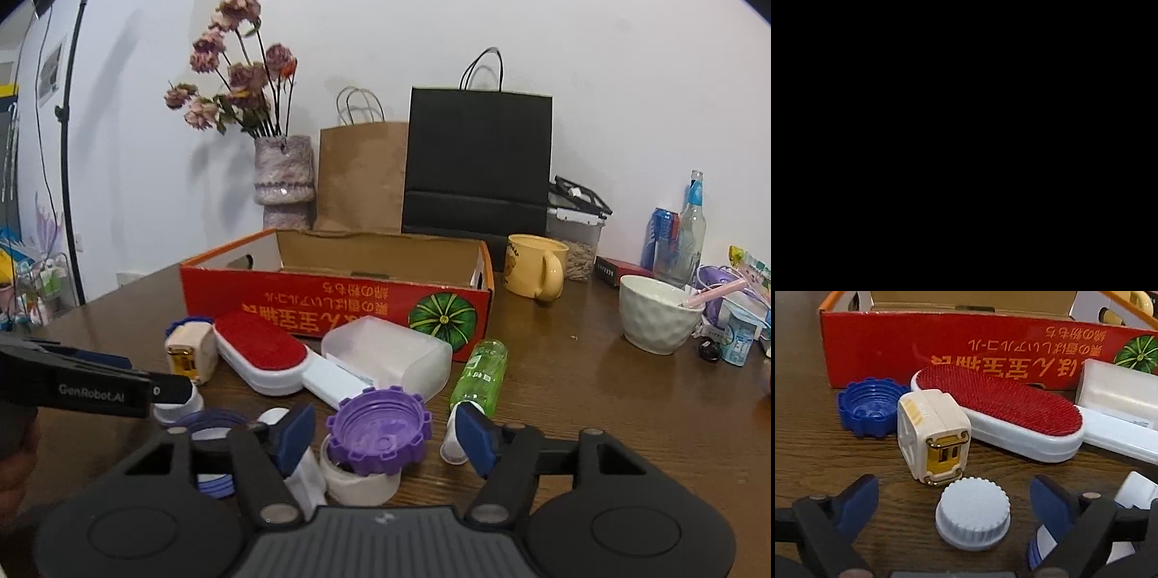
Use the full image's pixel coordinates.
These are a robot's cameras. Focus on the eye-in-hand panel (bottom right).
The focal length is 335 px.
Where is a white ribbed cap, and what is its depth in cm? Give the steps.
Location: (972, 520)
Edge pixels: (935, 514), (1010, 514)
Span in pixels = 1010 - 935 = 75 px
True span ≈ 3.9 cm
Distance = focal length × true span / span in pixels = 335 × 3.9 / 75 = 17.4 cm
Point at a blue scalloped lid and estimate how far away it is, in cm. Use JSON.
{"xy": [868, 407], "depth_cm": 22.4}
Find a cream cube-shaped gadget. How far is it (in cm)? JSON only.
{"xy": [933, 441], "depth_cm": 17.9}
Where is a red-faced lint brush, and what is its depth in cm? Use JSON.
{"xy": [1001, 413], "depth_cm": 21.8}
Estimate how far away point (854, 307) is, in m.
0.349
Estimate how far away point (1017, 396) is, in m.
0.235
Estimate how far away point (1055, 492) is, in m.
0.118
